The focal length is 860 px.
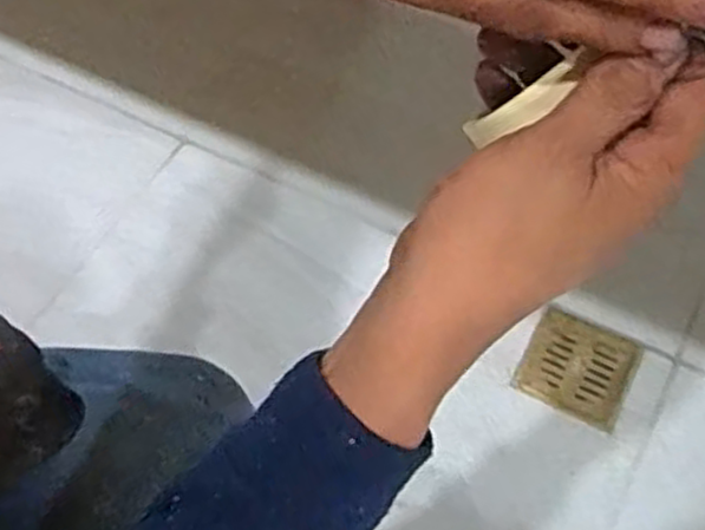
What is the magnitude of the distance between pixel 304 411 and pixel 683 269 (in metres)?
0.67

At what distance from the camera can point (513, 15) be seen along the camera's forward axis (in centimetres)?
26.8

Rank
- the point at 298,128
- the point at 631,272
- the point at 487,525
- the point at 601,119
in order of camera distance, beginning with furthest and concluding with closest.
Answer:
the point at 298,128, the point at 631,272, the point at 487,525, the point at 601,119

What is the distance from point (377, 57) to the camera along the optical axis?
3.420ft

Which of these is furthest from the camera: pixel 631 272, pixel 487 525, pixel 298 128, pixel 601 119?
pixel 298 128

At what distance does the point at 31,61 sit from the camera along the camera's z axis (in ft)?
3.56

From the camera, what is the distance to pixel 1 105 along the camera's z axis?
1041 mm

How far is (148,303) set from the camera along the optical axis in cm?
88.9

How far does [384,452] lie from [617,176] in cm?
13.2

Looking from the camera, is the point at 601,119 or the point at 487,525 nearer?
the point at 601,119

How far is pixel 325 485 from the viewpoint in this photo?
13.15 inches

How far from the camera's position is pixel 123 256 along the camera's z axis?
932 millimetres

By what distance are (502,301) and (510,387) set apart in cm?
58.1

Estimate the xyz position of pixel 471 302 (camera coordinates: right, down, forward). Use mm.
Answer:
(39, 12, 283)

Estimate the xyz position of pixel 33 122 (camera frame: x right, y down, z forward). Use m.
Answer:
(-0.384, -0.172, 1.023)

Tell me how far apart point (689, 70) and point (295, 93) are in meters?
0.83

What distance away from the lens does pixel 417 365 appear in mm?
289

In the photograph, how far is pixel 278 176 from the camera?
98.0cm

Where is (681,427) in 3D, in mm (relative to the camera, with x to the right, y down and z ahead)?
(315, 156, 823)

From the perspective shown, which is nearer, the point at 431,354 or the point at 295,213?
the point at 431,354

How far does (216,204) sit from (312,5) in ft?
1.04

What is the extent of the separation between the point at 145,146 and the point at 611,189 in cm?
80.8

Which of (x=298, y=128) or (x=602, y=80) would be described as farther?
(x=298, y=128)
